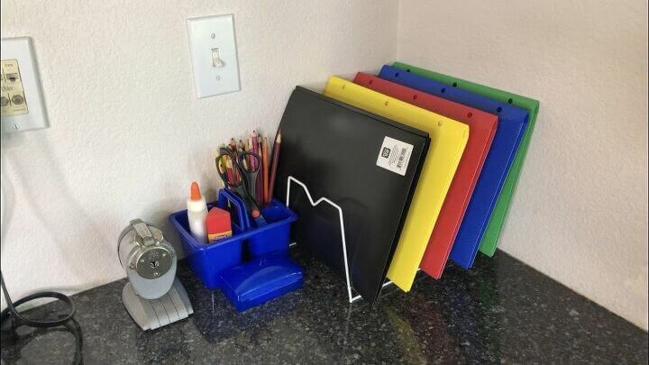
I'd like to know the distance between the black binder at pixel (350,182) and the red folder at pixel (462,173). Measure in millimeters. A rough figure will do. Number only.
159

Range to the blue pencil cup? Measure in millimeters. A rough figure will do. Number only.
1157

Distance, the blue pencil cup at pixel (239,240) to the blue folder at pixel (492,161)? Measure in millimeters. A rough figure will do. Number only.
370

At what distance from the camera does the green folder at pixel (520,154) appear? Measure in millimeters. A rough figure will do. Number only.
1136

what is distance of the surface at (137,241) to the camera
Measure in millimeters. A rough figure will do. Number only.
1102

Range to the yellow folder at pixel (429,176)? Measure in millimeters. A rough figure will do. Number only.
1104

